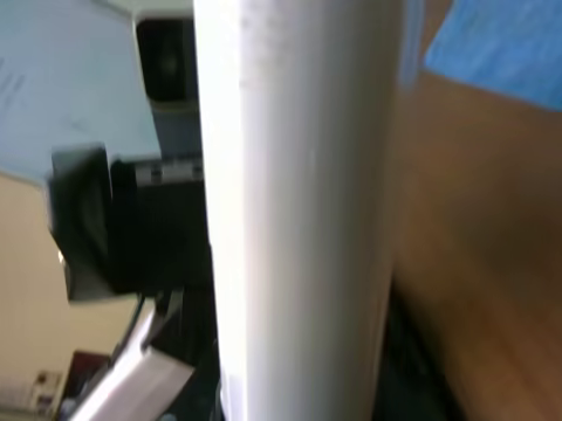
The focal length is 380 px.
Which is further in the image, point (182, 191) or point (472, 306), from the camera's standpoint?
point (472, 306)

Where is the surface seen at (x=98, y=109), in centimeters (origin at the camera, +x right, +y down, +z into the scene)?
(-64.6, -36.0, 138.0)

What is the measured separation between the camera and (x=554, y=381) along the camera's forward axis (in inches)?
10.22

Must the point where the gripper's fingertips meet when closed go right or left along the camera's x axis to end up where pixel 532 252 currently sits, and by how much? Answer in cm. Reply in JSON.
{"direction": "right", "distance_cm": 20.3}

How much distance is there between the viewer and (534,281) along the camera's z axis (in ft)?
0.97

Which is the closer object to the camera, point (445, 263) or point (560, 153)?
point (560, 153)

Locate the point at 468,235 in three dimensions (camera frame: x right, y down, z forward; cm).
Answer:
(18.9, 2.5, 37.9)

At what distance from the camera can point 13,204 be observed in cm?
153.6

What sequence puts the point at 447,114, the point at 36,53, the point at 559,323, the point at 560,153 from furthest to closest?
the point at 36,53, the point at 447,114, the point at 560,153, the point at 559,323

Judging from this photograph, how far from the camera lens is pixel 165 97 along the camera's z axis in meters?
0.19

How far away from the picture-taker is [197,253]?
0.18 meters

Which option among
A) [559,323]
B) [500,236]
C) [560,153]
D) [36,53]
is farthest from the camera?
[36,53]

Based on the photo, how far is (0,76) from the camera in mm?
1326

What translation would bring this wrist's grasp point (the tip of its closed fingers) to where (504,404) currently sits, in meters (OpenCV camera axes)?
(0.169, 0.118, 0.189)

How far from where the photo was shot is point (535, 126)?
344 mm

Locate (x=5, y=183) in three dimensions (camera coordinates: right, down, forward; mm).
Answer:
(-1077, -107, 1522)

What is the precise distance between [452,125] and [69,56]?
137.5cm

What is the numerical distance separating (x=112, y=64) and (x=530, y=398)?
150.8 centimetres

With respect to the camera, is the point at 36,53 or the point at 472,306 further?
the point at 36,53

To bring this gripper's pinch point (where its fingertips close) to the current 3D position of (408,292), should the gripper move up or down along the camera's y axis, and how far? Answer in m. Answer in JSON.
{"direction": "down", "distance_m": 0.066}

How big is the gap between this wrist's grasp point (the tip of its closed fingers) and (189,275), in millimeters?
87

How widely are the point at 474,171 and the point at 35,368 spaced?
186.1 centimetres

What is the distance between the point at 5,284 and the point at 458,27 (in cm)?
179.8

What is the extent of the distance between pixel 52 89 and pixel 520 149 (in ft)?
4.84

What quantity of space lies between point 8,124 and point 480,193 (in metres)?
1.51

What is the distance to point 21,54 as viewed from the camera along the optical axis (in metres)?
1.33

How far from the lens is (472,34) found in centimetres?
48.1
